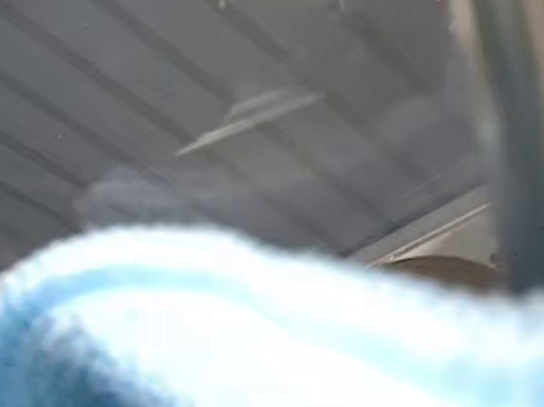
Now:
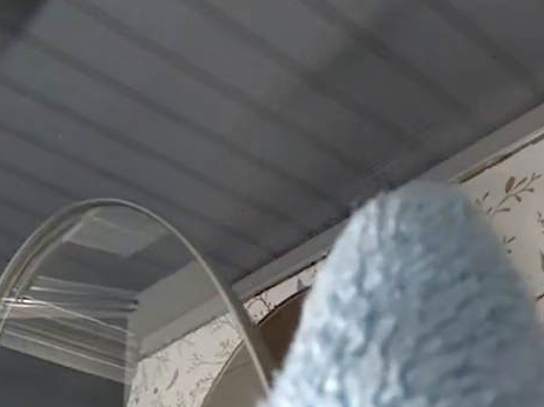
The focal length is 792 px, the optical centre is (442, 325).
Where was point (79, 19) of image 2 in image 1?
out of view
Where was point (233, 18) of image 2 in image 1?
out of view
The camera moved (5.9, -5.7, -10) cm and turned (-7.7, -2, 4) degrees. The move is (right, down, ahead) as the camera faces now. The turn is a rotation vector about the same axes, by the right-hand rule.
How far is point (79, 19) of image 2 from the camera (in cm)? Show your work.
Same point in image 1: out of view, so can't triangulate
Depth ≈ 51.8 cm
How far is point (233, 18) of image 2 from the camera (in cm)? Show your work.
Same point in image 1: out of view, so can't triangulate
Depth ≈ 50.9 cm
